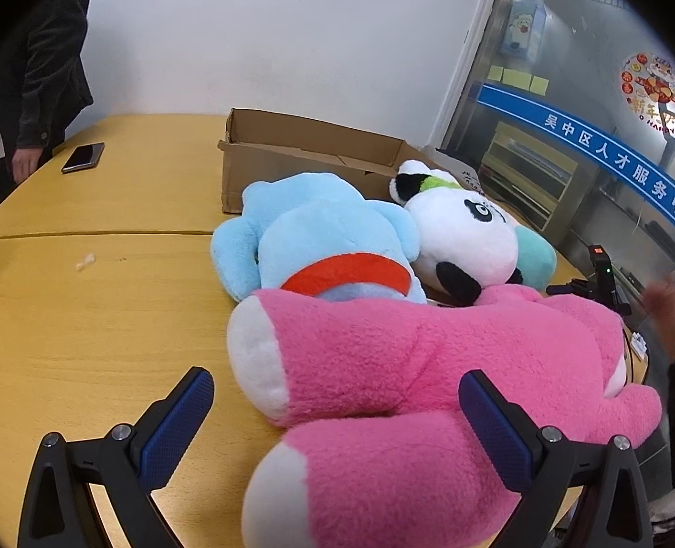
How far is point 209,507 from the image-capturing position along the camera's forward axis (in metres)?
0.114

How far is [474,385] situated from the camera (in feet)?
0.307

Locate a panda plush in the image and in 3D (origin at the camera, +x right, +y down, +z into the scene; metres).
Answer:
(467, 239), at (0.128, -0.034, 0.268)

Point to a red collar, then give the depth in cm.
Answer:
[349, 271], 19.6 cm

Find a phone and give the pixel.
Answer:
[83,157]

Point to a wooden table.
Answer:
(71, 335)

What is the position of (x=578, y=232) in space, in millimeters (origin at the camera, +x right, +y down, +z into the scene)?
(795, -143, 722)

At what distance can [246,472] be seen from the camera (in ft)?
0.461

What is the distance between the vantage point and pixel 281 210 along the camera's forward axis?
249mm

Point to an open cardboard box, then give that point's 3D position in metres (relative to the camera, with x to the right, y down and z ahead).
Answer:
[295,163], at (-0.050, -0.133, 0.333)

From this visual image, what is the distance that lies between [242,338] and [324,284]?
0.230 ft

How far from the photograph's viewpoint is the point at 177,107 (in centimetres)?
79.3

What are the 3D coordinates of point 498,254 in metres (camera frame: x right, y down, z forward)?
(0.165, -0.021, 0.268)

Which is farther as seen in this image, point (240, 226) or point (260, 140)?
point (260, 140)

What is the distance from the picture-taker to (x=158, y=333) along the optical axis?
0.646ft

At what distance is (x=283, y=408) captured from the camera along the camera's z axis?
0.131 meters

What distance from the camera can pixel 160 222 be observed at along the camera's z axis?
0.999 feet

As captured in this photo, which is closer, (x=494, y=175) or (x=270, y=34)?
(x=270, y=34)

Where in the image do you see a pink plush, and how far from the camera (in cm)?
(405,382), 14.3 cm

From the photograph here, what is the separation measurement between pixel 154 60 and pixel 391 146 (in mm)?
849

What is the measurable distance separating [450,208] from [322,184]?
0.131 meters

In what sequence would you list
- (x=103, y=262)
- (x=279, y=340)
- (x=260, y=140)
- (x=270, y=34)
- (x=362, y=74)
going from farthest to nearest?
(x=362, y=74)
(x=270, y=34)
(x=260, y=140)
(x=103, y=262)
(x=279, y=340)

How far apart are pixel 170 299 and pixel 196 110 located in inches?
36.11
